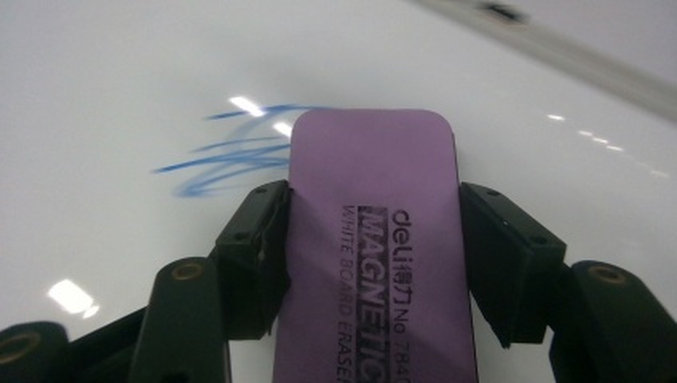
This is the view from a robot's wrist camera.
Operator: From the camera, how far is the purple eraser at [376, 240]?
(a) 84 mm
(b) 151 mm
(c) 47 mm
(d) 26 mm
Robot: a
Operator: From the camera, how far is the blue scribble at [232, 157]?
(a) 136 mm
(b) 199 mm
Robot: a
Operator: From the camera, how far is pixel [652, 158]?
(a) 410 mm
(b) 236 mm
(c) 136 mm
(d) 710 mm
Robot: c
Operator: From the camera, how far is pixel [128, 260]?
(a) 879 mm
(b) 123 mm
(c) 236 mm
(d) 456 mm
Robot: b
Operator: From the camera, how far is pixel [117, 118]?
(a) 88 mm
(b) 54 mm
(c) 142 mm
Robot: c
